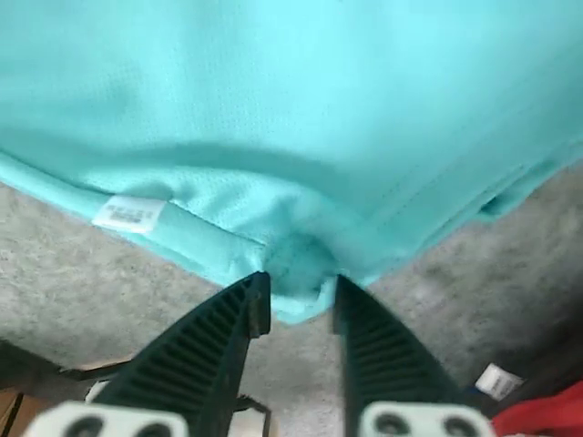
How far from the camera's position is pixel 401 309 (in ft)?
0.597

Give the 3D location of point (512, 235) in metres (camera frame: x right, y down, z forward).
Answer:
(0.084, 0.008, 0.155)

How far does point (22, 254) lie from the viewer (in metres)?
0.186

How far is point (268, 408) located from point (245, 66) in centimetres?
19.0

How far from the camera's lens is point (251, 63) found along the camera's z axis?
122 mm

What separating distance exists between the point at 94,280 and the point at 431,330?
155mm

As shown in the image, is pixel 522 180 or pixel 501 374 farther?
pixel 501 374

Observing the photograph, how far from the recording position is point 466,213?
0.143m

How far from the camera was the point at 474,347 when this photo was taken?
191mm

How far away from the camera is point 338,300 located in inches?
4.67

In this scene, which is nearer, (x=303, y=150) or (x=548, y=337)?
(x=303, y=150)

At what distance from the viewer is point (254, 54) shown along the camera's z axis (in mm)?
122

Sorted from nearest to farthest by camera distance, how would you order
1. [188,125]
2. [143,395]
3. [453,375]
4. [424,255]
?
[143,395]
[188,125]
[424,255]
[453,375]

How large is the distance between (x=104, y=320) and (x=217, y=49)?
150 millimetres

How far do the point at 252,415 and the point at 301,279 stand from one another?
0.127m

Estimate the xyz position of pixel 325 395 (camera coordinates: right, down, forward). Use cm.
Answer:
(2.1, 9.8, 22.4)

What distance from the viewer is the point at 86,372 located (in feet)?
0.774

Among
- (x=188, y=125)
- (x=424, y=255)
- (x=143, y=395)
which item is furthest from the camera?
(x=424, y=255)

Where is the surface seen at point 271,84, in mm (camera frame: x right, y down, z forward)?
(-5, -40, 125)

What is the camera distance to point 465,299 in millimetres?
175

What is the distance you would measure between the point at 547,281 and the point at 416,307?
5.2cm

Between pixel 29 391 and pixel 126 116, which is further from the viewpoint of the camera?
pixel 29 391
